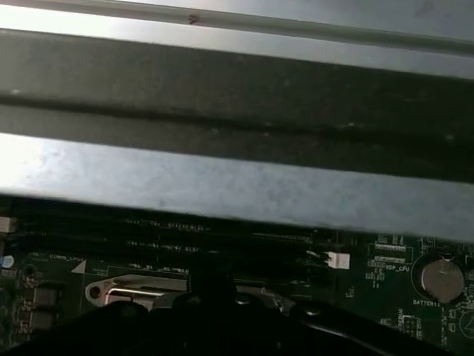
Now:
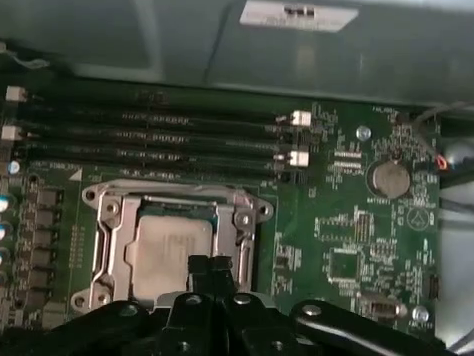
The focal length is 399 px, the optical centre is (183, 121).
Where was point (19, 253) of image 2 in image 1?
out of view
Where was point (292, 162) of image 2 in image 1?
[330, 264]
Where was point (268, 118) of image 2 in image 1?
hidden
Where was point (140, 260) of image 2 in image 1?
out of view
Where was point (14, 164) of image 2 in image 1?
[8, 258]
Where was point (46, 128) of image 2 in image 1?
[46, 213]
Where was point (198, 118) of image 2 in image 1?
hidden
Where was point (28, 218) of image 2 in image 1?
[22, 318]
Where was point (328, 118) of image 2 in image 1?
hidden
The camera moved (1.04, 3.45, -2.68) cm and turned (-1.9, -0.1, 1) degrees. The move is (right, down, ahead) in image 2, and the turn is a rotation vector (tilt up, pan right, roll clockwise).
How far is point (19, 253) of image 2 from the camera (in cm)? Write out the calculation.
Match in image 1: out of view, so can't triangulate
Estimated depth ≈ 21.0 cm
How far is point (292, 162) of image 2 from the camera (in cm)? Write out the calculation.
Match in image 1: (330, 264)
Lens distortion: small
Without the rotation = (330, 264) rotated by (1.9, 0.1, -1) degrees = (331, 247)
Shift in y = 247 - 162 = 85 px
Pixels from centre = 247 - 121 = 126 px
Depth = (focal length * move down - pixels from centre * move ahead) / shift = (399 * 3.45 - 126 * (-2.68)) / 85 = (1376.55 - (-337.68)) / 85 = 1714.23 / 85 = 20.2 cm
